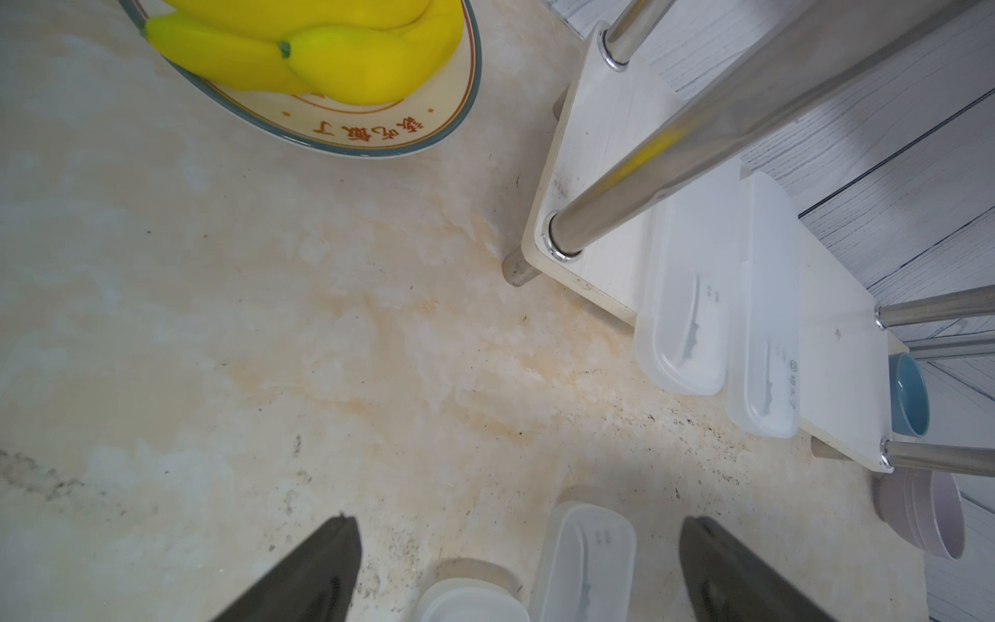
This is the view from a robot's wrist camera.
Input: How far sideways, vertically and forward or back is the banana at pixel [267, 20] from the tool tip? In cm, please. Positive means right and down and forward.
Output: -10.6, -13.3, +13.2
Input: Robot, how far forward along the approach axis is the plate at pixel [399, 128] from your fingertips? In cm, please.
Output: 19.7
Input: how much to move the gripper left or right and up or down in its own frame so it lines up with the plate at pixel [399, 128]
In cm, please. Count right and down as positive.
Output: -7.2, -9.6
